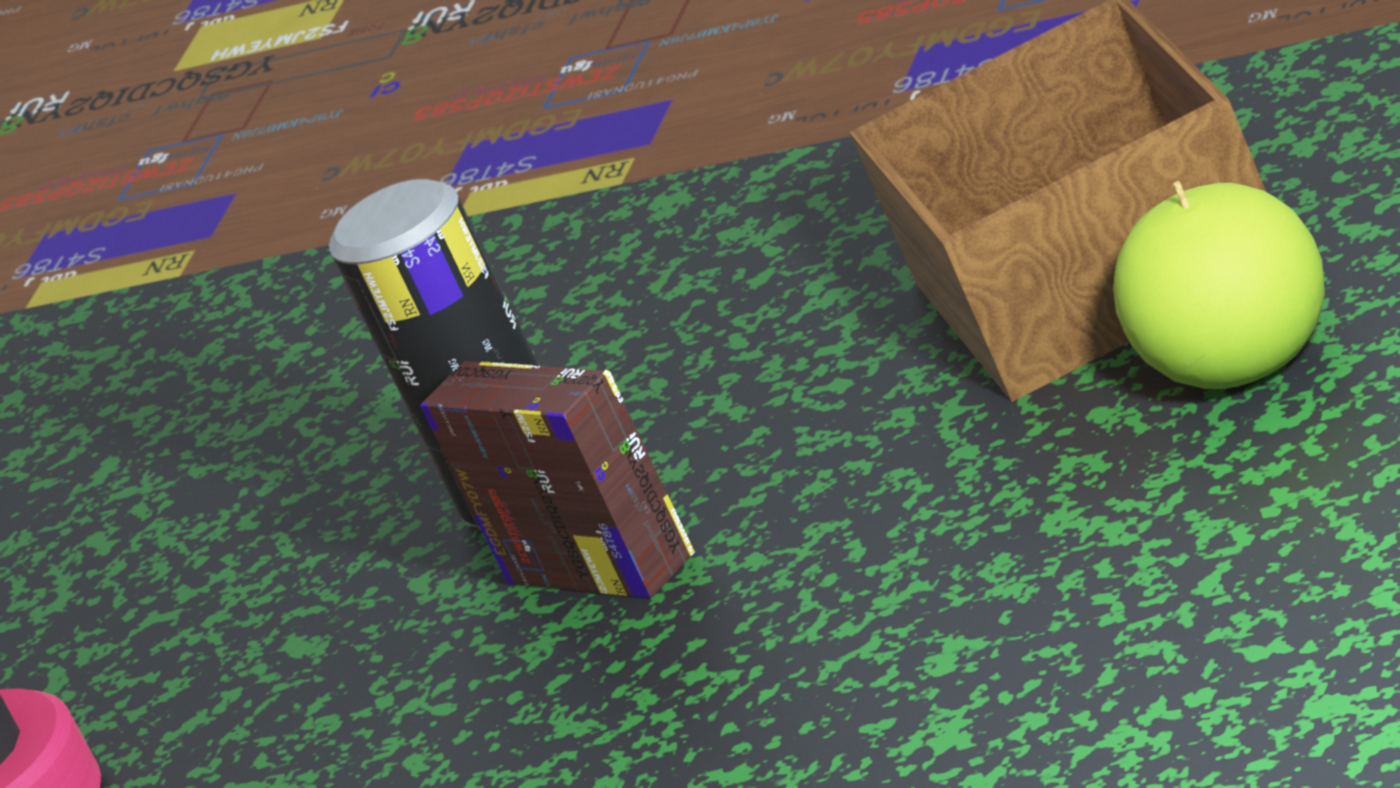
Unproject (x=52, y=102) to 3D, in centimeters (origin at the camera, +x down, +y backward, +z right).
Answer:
(-22.6, -487.2, -50.1)

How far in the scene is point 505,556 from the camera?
2385mm

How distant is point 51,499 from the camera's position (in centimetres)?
260.6

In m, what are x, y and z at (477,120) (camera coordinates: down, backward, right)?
(-0.197, -4.546, -0.161)

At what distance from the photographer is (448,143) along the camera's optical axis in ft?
14.870

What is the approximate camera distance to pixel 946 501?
2321 millimetres

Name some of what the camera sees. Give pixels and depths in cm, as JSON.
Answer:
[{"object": "bin", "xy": [1025, 140], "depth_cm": 245.5}]

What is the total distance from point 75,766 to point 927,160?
405mm

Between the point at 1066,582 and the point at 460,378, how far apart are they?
261mm

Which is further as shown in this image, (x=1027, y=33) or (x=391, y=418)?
(x=1027, y=33)

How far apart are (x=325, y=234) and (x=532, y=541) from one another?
2.134 m

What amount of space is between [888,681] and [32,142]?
8.764 feet

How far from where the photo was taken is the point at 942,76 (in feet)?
14.158

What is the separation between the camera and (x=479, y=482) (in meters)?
2.365

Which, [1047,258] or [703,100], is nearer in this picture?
[1047,258]

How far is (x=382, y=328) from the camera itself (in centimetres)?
239.0

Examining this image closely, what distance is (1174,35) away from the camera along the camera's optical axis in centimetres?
423.2

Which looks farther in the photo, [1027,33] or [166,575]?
[1027,33]
